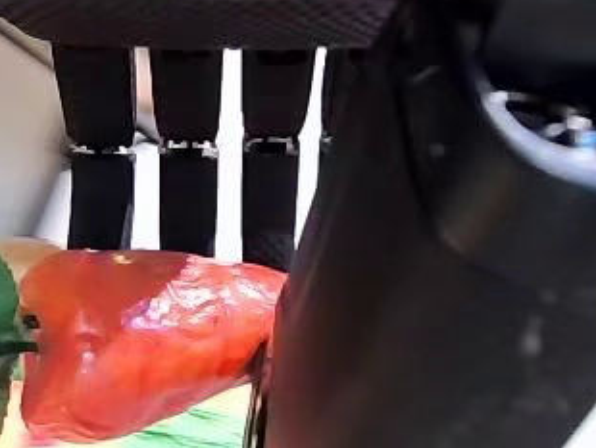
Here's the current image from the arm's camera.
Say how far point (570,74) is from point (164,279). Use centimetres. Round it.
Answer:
8 centimetres
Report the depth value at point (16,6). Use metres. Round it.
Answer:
0.07 metres
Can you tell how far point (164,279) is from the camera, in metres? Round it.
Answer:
0.12 metres
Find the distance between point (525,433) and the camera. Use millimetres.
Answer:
66 millimetres
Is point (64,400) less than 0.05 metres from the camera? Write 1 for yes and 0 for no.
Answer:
0
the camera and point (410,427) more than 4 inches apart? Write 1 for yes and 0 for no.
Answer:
0
